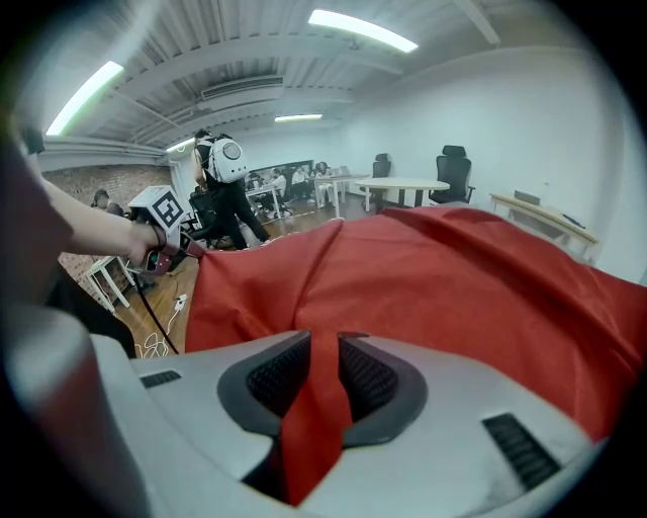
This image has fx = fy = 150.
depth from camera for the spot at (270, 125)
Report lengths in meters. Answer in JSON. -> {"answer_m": 3.55}
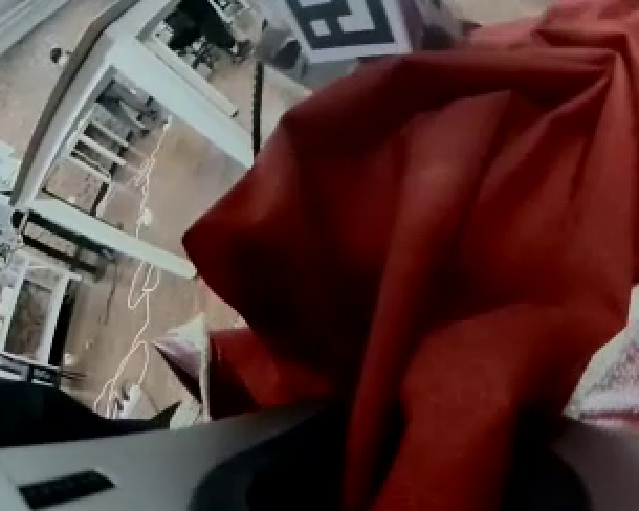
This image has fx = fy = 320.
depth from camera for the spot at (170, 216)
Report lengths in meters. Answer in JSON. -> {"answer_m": 2.04}
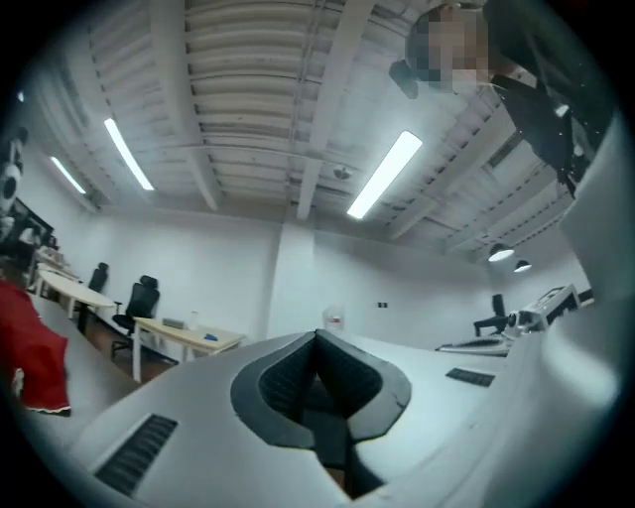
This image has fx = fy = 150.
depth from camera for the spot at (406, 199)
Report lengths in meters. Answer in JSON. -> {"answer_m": 2.33}
